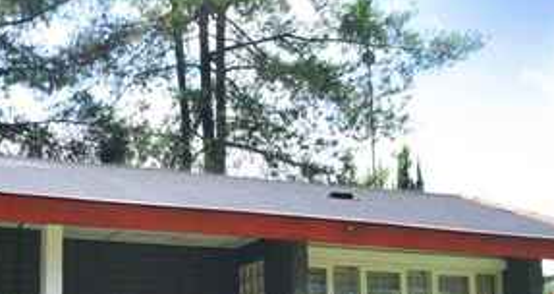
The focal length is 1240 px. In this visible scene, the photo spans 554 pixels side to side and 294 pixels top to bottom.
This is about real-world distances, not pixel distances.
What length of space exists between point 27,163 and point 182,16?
13280 mm

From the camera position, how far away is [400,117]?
28.8m

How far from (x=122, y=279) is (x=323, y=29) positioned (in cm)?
1580

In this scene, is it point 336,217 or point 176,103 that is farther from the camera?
point 176,103

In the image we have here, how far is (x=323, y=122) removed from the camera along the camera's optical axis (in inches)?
1141

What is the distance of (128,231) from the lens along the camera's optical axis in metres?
13.4

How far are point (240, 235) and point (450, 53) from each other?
1616 cm

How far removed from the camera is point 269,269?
47.1 ft

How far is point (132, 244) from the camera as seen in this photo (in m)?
14.5

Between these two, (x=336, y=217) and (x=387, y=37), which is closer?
(x=336, y=217)

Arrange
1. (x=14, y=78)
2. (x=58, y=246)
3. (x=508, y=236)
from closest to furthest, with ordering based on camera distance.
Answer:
(x=58, y=246)
(x=508, y=236)
(x=14, y=78)

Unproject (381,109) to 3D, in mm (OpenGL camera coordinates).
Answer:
(2332, 845, -28544)

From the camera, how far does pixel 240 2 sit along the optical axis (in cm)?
2837

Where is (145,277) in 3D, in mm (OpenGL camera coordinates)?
(-1533, -1527, -14457)

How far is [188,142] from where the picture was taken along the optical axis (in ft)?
96.4

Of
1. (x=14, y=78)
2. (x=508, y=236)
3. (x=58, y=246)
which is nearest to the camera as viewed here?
(x=58, y=246)

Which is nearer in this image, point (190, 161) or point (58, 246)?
point (58, 246)

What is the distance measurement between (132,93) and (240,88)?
2.58 metres

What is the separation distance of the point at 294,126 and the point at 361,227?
50.4 ft

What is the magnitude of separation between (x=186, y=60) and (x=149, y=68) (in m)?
0.98

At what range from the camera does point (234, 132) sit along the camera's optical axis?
2938 cm

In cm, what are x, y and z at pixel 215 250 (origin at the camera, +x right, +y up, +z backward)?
(-75, -125, -1502)

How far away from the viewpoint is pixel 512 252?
15.0 m
